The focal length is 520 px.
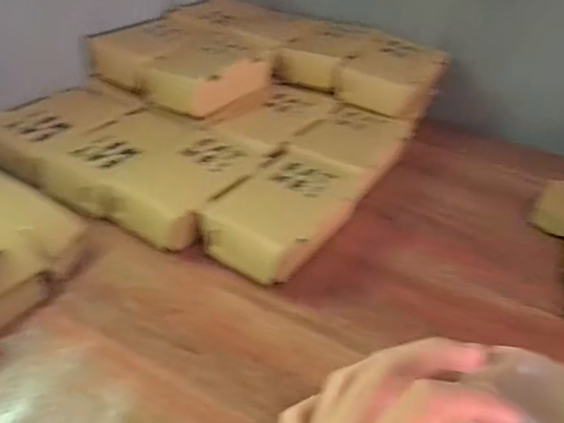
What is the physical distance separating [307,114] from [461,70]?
29.8 centimetres

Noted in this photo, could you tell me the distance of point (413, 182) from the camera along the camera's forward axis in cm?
59.7

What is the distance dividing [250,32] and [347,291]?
0.411m

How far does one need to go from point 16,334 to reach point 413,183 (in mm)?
424

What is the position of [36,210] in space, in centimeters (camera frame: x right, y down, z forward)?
(-22.3, -0.1, 47.4)

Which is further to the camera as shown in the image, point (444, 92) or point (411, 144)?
point (444, 92)

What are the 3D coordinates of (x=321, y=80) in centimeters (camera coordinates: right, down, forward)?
(5.2, -17.1, 67.7)

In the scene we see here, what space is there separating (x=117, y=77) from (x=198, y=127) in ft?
0.385

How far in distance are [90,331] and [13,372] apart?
6.0 cm

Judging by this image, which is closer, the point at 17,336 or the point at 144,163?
the point at 17,336

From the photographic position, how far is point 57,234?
46.1cm

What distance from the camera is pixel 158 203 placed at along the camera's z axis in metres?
0.473

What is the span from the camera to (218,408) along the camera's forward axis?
367 millimetres

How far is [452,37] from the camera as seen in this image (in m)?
0.785

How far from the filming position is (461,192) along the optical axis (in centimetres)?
58.8

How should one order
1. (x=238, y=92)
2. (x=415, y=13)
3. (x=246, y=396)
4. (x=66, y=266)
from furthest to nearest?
(x=415, y=13)
(x=238, y=92)
(x=66, y=266)
(x=246, y=396)

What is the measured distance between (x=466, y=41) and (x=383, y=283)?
46.9 centimetres

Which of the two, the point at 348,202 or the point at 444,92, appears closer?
the point at 348,202

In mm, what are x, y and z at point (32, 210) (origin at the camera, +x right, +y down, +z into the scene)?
(-226, -1, 473)

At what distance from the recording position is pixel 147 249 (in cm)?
48.6

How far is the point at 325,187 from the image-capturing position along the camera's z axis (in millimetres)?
514

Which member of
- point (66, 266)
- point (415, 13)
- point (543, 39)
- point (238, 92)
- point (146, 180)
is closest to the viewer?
point (66, 266)

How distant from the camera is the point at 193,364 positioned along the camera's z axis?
0.397 metres
